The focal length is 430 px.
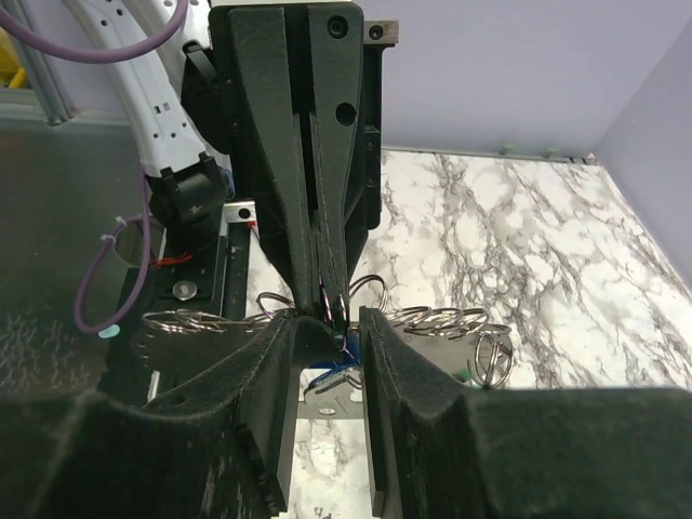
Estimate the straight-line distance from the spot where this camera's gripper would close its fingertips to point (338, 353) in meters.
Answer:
0.013

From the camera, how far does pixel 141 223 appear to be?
0.606 m

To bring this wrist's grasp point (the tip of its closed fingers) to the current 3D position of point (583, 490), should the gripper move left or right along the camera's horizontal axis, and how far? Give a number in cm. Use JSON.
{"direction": "right", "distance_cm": 2.2}

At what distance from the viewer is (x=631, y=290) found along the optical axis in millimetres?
676

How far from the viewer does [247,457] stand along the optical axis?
0.070 m

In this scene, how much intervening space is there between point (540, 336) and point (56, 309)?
2.083 feet

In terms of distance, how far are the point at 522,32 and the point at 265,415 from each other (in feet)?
2.641

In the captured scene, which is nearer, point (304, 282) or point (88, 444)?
point (88, 444)

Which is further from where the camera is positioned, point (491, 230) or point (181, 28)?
point (491, 230)

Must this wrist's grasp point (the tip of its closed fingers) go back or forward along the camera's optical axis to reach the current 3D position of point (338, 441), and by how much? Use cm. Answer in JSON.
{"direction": "forward", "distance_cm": 32.4}

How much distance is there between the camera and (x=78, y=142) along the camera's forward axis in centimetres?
68.8

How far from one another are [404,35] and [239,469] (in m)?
0.747

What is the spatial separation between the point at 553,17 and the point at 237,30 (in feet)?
2.362

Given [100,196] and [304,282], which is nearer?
[304,282]

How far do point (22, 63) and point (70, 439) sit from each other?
828 millimetres

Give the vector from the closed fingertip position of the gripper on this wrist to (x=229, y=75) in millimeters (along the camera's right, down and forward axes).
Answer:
(-43, -96, 23)

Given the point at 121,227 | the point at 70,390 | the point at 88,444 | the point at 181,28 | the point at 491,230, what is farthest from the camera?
the point at 491,230

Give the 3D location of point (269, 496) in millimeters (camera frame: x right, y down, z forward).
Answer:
(-17, 49, 88)

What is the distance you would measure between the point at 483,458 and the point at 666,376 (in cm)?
72.3

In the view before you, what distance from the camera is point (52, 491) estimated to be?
0.030 metres

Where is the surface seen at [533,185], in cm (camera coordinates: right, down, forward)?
(34.9, -14.6, 79.9)

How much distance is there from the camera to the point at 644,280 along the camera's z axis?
69.4 centimetres

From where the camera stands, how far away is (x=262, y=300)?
1.855 ft

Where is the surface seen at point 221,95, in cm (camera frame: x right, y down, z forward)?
(-5.4, -7.0, 17.8)

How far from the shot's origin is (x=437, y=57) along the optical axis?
28.37 inches

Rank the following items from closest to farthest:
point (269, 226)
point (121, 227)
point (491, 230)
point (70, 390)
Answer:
point (269, 226), point (70, 390), point (121, 227), point (491, 230)

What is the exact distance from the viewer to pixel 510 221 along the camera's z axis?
729mm
